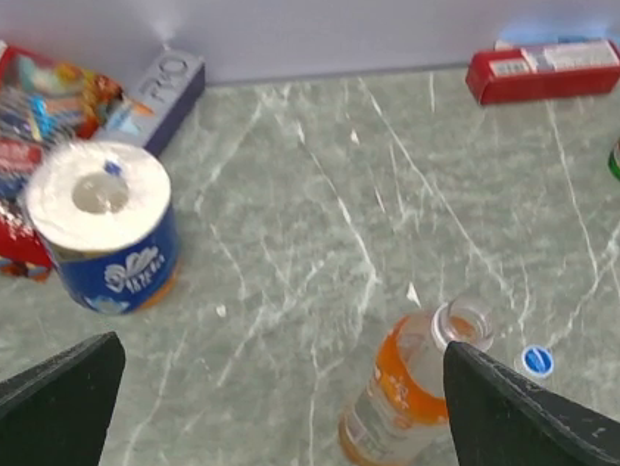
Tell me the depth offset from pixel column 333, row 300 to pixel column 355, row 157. ~10.2 cm.
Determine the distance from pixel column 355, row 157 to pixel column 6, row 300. ~36.6 cm.
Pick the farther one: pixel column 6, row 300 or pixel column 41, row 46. Pixel column 41, row 46.
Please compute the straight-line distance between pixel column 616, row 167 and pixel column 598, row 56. ~14.7 cm.
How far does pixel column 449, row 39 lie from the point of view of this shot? ~71.1 cm.
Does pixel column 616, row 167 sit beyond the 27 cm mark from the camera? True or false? True.
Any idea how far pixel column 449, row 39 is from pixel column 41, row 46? ~45.4 cm.
